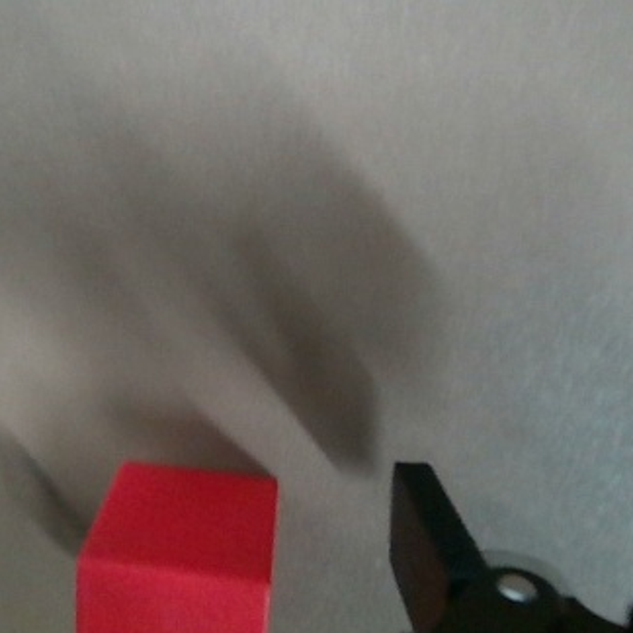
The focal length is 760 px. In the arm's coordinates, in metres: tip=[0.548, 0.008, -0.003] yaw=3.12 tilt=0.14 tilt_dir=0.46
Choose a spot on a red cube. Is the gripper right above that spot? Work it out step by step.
Red cube: at (178, 569)
Spot straight below the gripper: (175, 511)
Gap right in the image ≈ 0.010 m
Gap up in the image ≈ 0.015 m, ignoring height (the point only appears below the landing spot because of the viewpoint)
Image right, in the arm's axes = (cos(yaw), sin(yaw)) = (cos(3.12), sin(3.12)) = (-1.000, 0.022)
Image up, in the arm's axes = (-sin(yaw), cos(yaw)) = (-0.022, -1.000)
Move = gap right * image right + gap up * image up = 0.010 * (-1.000, 0.022) + 0.015 * (-0.022, -1.000) = (-0.010, -0.015) m
Goal = tip + move = (0.548, 0.008) + (-0.010, -0.015) = (0.538, -0.007) m
Distance to move = sqrt((-0.010)^2 + (-0.015)^2) = 0.018 m
Lined up (within 0.02 m)? 0.018 < 0.02, so yes
